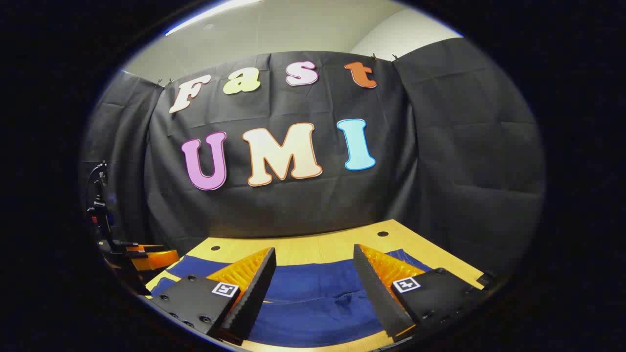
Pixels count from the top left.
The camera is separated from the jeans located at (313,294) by 322 mm.
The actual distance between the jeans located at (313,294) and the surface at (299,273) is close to 110 mm.
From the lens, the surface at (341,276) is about 383 mm away.
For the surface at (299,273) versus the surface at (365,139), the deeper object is the surface at (365,139).
